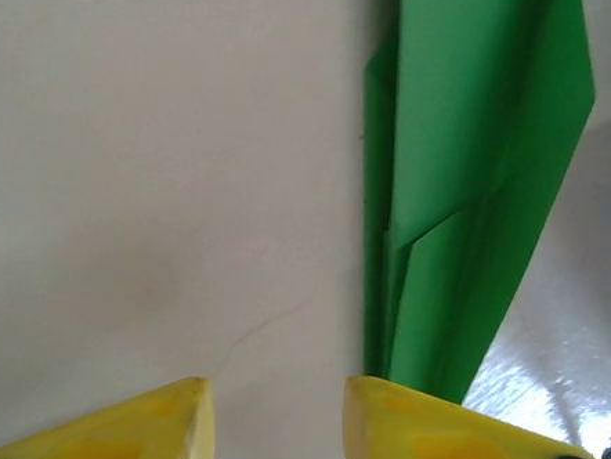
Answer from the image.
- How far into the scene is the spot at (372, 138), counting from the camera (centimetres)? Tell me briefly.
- The depth of the spot at (372, 138) is 13.4 cm.
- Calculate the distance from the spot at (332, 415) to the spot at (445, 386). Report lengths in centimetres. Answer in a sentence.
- Taking depth into account, the spot at (332, 415) and the spot at (445, 386) are 4.4 cm apart.
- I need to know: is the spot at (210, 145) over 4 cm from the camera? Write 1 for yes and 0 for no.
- 1
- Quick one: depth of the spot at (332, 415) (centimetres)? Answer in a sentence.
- The camera is separated from the spot at (332, 415) by 15.1 cm.
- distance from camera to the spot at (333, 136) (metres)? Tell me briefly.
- The depth of the spot at (333, 136) is 0.126 m.
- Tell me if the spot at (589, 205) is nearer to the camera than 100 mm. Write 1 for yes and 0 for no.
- 0
